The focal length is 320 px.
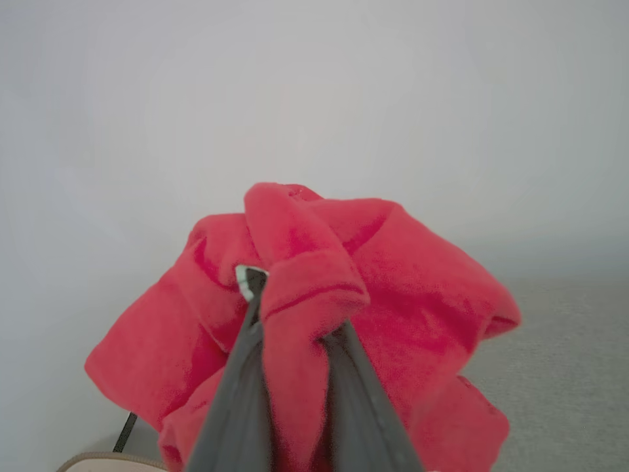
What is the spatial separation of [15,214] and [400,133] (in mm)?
578

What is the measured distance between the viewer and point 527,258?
1.752ft

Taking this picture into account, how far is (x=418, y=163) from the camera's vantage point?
45.6cm

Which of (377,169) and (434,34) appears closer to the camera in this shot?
(434,34)

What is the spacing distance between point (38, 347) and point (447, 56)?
28.89 inches

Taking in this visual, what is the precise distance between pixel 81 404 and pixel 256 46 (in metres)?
0.70

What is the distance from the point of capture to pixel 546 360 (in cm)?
32.3

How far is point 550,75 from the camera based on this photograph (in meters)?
0.36

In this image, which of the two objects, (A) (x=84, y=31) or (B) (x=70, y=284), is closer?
(A) (x=84, y=31)

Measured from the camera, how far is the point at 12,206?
1.482ft

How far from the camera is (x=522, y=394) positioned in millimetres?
301

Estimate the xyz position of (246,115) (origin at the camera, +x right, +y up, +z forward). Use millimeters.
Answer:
(-94, 165, 444)

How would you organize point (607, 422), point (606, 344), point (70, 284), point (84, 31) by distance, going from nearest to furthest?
point (607, 422) → point (606, 344) → point (84, 31) → point (70, 284)

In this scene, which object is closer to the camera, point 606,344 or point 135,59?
point 606,344

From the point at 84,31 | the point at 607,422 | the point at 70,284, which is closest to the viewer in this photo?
the point at 607,422

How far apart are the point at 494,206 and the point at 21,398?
80.3 cm

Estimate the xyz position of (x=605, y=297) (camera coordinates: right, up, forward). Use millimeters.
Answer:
(339, -72, 376)

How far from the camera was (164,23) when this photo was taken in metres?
0.39

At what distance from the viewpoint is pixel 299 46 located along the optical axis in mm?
380

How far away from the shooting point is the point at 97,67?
416 millimetres

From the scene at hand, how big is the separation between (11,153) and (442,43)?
23.41 inches

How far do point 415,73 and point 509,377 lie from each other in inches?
13.40

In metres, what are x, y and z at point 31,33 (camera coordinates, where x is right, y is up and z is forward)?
(-0.368, 0.266, 0.391)
